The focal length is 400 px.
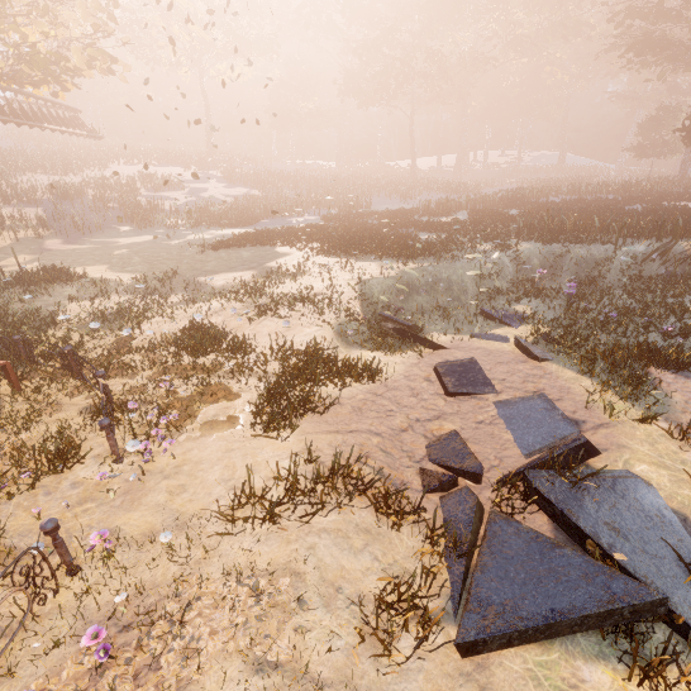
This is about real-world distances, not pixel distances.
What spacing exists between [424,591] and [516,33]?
61.3 meters

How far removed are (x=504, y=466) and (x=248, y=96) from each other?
83867mm

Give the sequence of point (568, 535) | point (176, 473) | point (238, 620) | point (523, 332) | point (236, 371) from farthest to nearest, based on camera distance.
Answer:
point (523, 332) > point (236, 371) > point (176, 473) > point (568, 535) > point (238, 620)

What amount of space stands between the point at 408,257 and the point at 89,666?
46.2 ft

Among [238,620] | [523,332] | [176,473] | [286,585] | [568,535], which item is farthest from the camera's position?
[523,332]

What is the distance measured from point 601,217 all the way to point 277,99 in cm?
5238

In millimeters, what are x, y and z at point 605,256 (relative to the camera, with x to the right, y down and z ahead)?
(9399, -3192, 14326)

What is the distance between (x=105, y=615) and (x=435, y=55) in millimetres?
52246

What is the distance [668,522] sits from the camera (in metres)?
4.78

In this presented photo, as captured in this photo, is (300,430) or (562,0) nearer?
(300,430)

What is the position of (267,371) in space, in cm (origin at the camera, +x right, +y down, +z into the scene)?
(-168, 58, 890)

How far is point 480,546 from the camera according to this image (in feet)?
14.4

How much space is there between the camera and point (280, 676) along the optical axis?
3454 mm

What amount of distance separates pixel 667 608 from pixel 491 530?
1710 millimetres

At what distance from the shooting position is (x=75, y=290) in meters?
14.7

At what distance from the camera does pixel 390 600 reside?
4.19m

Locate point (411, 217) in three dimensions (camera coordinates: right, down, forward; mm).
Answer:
(4126, -7807, 24973)

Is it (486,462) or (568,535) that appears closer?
(568,535)

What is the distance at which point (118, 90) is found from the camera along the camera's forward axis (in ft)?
232

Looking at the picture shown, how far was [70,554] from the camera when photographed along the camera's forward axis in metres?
4.45

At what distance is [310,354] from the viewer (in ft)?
30.9

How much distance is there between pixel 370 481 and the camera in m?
5.40

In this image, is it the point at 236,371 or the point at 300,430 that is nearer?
the point at 300,430
